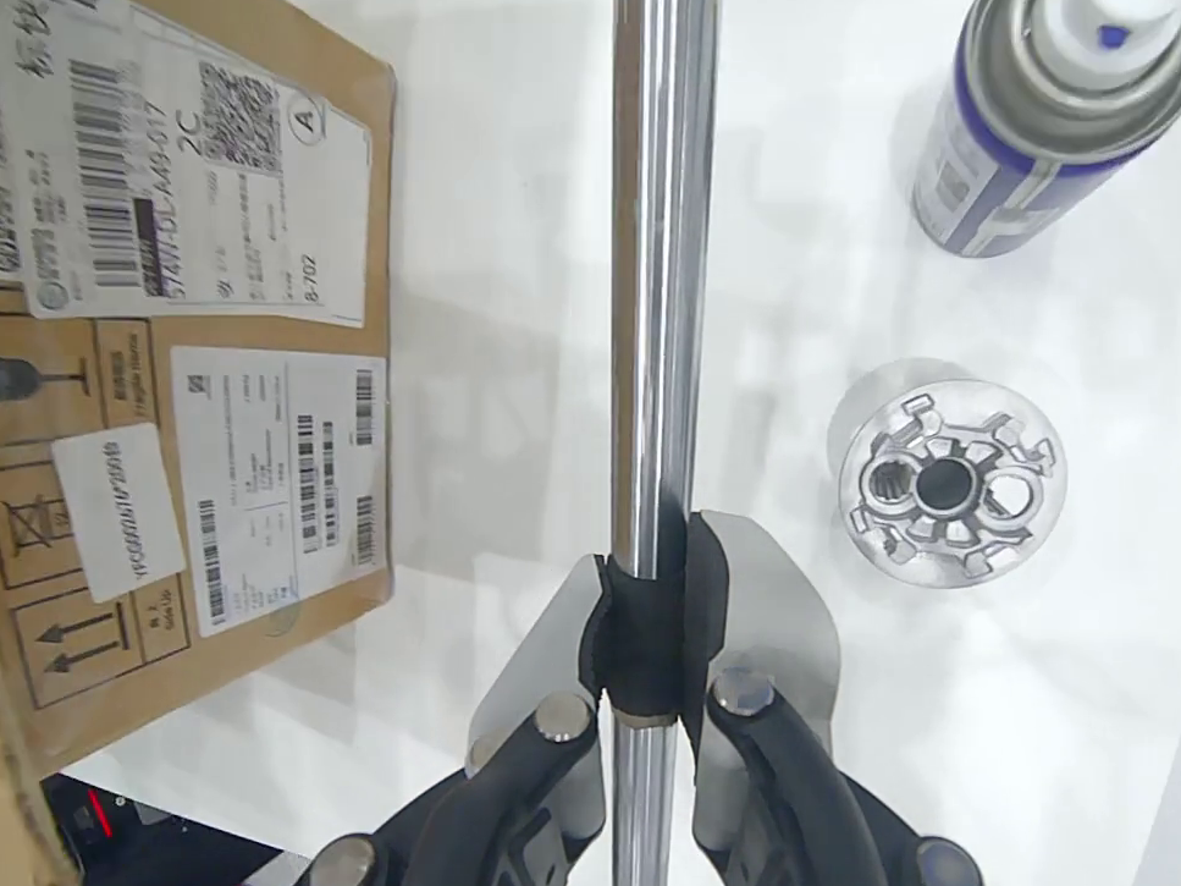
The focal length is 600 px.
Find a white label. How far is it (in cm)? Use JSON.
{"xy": [279, 435], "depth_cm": 22.4}
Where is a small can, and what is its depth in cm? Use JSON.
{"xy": [1087, 36], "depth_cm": 9.0}
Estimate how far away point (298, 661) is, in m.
0.346
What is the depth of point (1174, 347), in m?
0.187
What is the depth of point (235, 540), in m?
0.215
